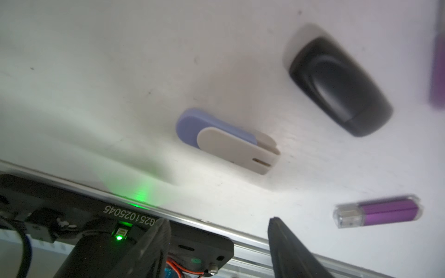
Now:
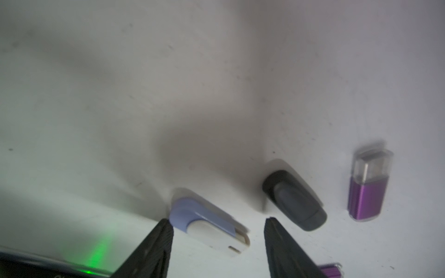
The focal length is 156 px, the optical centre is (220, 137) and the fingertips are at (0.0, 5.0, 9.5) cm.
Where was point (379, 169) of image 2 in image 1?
out of view
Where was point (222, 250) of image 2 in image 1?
[247, 166]
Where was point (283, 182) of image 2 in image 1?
[318, 58]
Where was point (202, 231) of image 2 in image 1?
[216, 141]
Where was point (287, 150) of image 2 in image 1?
[320, 6]
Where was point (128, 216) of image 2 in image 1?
[147, 138]
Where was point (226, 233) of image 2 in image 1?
[245, 141]
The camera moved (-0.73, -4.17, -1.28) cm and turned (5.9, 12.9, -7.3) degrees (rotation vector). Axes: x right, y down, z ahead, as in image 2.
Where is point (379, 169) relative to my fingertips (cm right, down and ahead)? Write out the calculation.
Same point in image 1: out of view, so can't triangulate
Estimated depth: about 8.3 cm
Right of the camera = (x - centre x) * depth / focal length = (379 - 220) * 8.3 / 156 = 8.5 cm
Down from the camera = (y - centre y) * depth / focal length = (169 - 137) * 8.3 / 156 = 1.7 cm
From the fingertips = (right, down, depth) - fingertips = (8.5, 1.7, 8.3) - (0.0, 5.0, 9.5) = (8.5, -3.3, -1.2) cm
Between the fingers? no
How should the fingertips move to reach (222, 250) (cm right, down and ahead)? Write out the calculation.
Same point in image 1: (247, 166)
Lens distortion: small
With the camera's turn undone = (247, 166) rotated by (-5.9, -12.9, 7.3) degrees = (207, 184)
Disparity in y = 184 - 250 = -66 px
Pixels from centre = 184 - 137 = 47 px
Depth = (focal length * move down - pixels from centre * move ahead) / disparity = (156 * (-4.17) - 47 * (-1.28)) / (-66) = (-650.52 - (-60.16)) / (-66) = -590.36 / (-66) = 8.9 cm
Right of the camera: about 0.1 cm
Down from the camera: about 6.1 cm
From the fingertips = (right, down, depth) - fingertips = (0.1, 6.1, 8.9) - (0.0, 5.0, 9.5) = (0.1, 1.1, -0.6) cm
Between the fingers? yes
